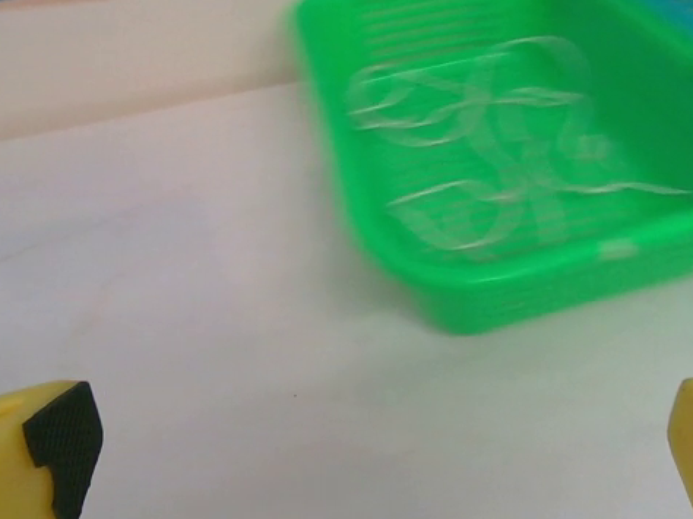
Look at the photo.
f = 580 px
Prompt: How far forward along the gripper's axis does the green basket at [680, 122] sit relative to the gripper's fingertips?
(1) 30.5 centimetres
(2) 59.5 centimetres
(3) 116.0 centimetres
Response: (1)

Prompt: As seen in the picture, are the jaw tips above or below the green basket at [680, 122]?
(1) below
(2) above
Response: (1)

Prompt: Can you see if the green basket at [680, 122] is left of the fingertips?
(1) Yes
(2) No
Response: (2)

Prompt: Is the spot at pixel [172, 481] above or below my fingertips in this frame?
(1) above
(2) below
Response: (2)

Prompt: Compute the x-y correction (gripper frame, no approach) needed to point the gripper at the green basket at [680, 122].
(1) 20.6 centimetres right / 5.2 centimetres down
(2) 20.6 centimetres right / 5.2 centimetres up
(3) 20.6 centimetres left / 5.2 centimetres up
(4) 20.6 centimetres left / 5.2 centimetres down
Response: (1)

